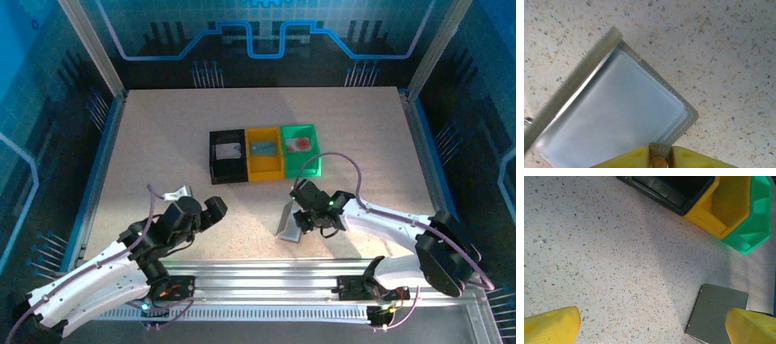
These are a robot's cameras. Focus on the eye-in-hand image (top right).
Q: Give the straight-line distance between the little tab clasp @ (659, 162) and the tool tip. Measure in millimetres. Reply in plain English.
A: The distance from the fingertips to the little tab clasp @ (659, 162) is 8 mm.
